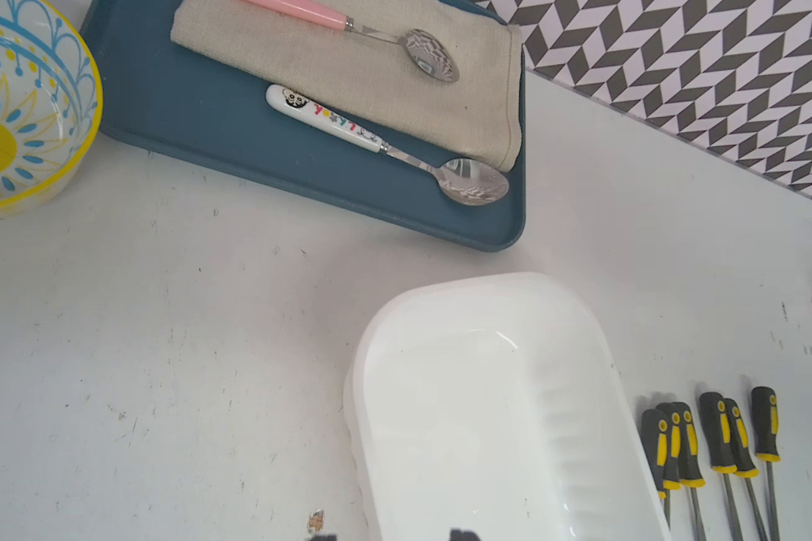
From the jaws, how far left or right is the dark blue tray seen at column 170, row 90 (cm)? Count right as positive.
Answer:
-13.1
How far must the fingertips go to be at the cloth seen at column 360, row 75 (cm)?
Answer:
31.5
What's the z-distance of the dark blue tray from the camera (cm)?
Answer:
28.3
In the end effector frame, what up/down move lines me up with the dark blue tray (cm)? Positive means up.
Answer:
8.0
